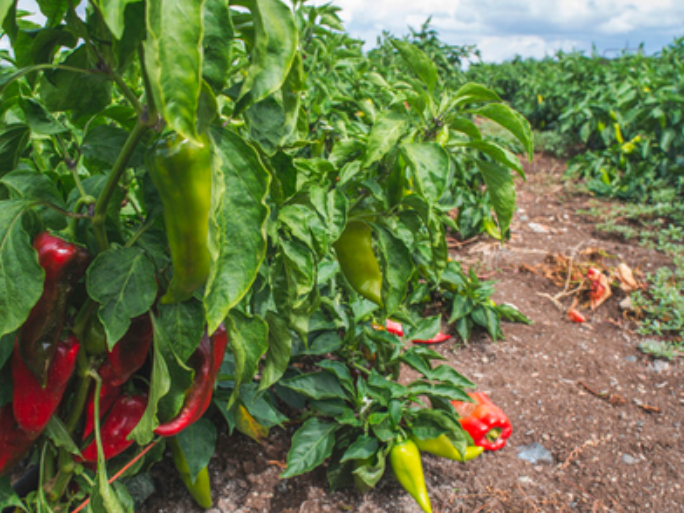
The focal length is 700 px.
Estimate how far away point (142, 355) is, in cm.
71.2
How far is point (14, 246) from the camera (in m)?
0.58
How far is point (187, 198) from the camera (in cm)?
52.8
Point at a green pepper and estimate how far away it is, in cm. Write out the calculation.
Position in the image: (185, 210)
Edges: (180, 136), (189, 297)
Size in the image = √((189 − 180)² + (297 − 136)²) = 161 px
True size ≈ 12.2 cm
Distance from the camera = focal length × true size ÷ size in the image = 700 × 12.2 ÷ 161 = 53.0 cm
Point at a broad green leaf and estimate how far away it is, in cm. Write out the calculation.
Position in the image: (236, 224)
Edges: (218, 325), (243, 140)
Size in the image = √((243 − 218)² + (325 − 140)²) = 187 px
True size ≈ 14.0 cm
Distance from the camera = focal length × true size ÷ size in the image = 700 × 14.0 ÷ 187 = 52.4 cm
